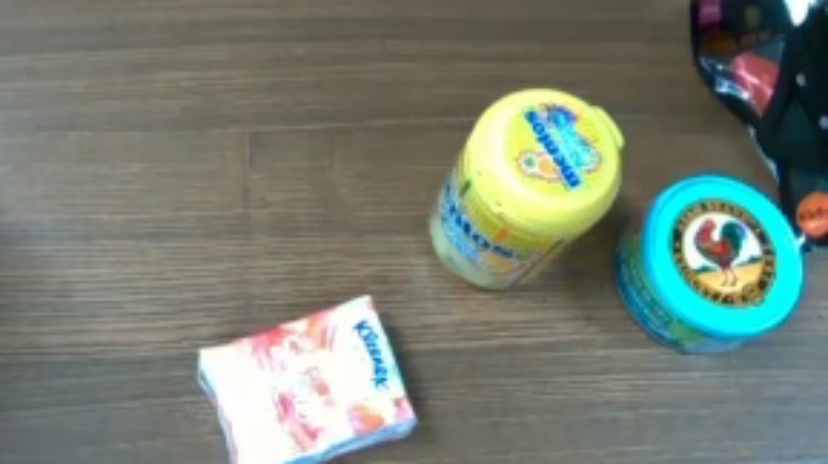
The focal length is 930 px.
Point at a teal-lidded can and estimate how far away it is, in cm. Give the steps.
Pixel: (711, 262)
Opposite edges: (626, 306), (790, 224)
Span in pixels = √((790 - 626)² + (306 - 224)²) = 183 px
True span ≈ 8.0 cm
Distance from the camera = focal length × true span / span in pixels = 930 × 8.0 / 183 = 40.7 cm
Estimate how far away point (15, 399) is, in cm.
36.2
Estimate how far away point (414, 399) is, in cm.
38.6
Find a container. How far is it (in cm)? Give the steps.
Pixel: (531, 181)
Opposite edges: (462, 157), (591, 225)
Span in pixels = √((591 - 462)² + (225 - 157)²) = 146 px
True span ≈ 5.2 cm
Distance from the camera = focal length × true span / span in pixels = 930 × 5.2 / 146 = 33.1 cm
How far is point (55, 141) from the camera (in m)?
0.407
